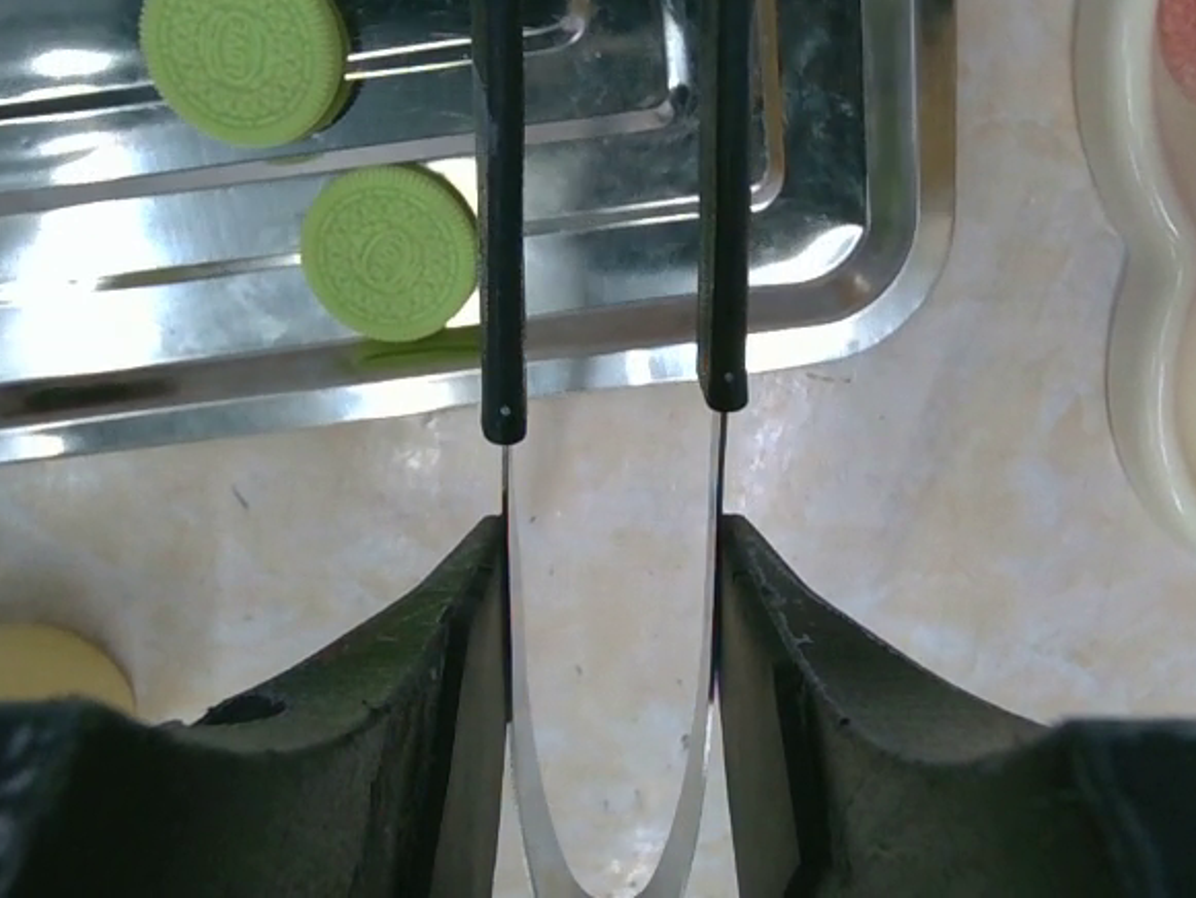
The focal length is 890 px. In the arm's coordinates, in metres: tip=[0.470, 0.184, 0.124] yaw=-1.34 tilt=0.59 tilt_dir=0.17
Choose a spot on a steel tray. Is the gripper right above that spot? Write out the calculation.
Steel tray: at (124, 330)
Going straight down, the gripper lands at: (611, 390)
Offset right in the image ~ -0.130 m
Offset up in the image ~ 0.015 m
Image right, in the arm's axes = (cos(yaw), sin(yaw)) = (cos(-1.34), sin(-1.34)) = (0.229, -0.973)
Image up, in the arm's axes = (-sin(yaw), cos(yaw)) = (0.973, 0.229)
Move = offset right * image right + offset up * image up = -0.130 * (0.229, -0.973) + 0.015 * (0.973, 0.229) = (-0.015, 0.130) m
Target = tip + move = (0.470, 0.184) + (-0.015, 0.130) = (0.455, 0.314) m
Distance to move = sqrt((-0.015)**2 + 0.130**2) = 0.131 m
Lined up (within 0.02 m)? 0.131 >= 0.02, so no
